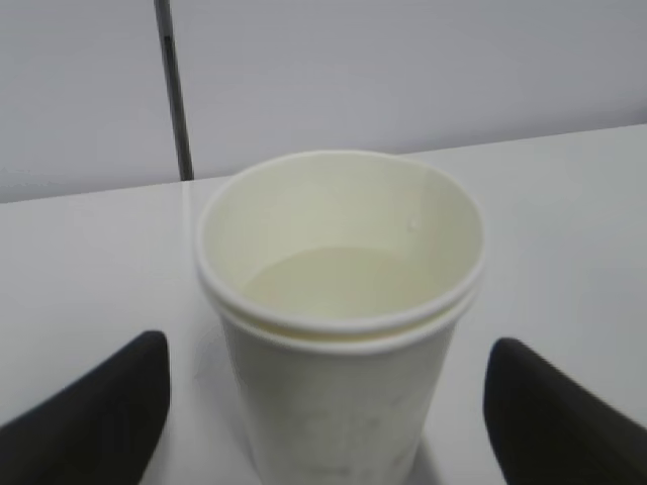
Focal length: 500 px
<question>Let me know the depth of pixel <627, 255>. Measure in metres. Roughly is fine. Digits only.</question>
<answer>0.26</answer>
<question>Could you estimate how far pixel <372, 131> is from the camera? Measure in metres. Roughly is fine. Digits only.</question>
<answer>0.35</answer>
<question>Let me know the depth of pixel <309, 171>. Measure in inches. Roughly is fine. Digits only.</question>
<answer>6</answer>
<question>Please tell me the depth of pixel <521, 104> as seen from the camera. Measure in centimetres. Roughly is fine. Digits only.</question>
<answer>38</answer>
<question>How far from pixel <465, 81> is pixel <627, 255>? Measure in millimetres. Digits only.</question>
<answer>160</answer>
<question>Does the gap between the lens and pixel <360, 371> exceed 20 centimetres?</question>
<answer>No</answer>
